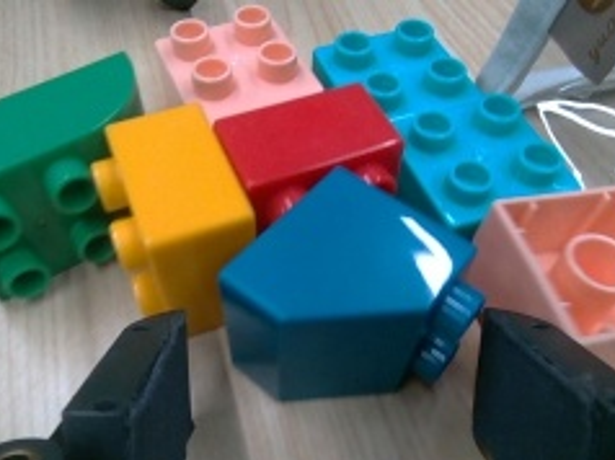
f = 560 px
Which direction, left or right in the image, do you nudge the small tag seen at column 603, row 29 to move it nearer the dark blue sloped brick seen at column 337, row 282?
Left

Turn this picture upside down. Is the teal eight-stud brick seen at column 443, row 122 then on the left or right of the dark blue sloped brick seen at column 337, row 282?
Left

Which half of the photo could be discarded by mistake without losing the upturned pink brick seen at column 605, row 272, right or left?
Left

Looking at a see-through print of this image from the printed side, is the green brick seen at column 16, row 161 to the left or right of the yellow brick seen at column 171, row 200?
Left

